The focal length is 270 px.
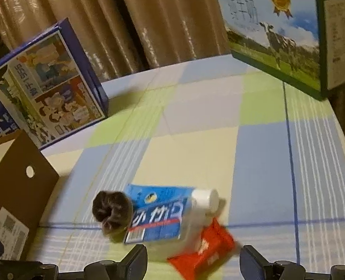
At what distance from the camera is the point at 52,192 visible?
17.19 inches

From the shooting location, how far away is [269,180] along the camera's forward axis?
30.6 cm

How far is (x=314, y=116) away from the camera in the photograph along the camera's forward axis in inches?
14.39

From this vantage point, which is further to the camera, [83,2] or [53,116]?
[83,2]

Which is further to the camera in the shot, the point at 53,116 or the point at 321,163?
the point at 53,116

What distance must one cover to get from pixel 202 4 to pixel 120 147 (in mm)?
1223

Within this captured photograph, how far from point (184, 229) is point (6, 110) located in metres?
0.470

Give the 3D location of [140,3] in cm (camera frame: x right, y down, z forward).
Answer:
(-19.2, -79.0, 139.4)

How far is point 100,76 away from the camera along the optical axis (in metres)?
1.800

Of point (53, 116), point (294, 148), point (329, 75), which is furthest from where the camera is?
point (53, 116)

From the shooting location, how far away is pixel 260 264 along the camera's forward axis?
9.1 centimetres

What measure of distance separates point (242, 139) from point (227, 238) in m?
0.170

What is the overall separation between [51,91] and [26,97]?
0.056 m

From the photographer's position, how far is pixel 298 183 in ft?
0.944

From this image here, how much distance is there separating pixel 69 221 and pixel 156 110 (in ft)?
0.867

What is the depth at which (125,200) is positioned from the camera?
1.035 ft

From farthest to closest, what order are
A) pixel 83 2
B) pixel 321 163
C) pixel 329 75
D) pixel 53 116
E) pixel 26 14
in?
pixel 26 14
pixel 83 2
pixel 53 116
pixel 329 75
pixel 321 163

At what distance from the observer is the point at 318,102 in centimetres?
38.9

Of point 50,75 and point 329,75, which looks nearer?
point 329,75

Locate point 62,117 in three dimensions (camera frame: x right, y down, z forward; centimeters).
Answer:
(-23.4, -5.5, 53.6)

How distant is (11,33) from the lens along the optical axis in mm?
1683

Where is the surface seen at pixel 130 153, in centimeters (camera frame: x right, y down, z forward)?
(-6.9, 2.2, 44.0)

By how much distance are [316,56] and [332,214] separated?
23.4 cm
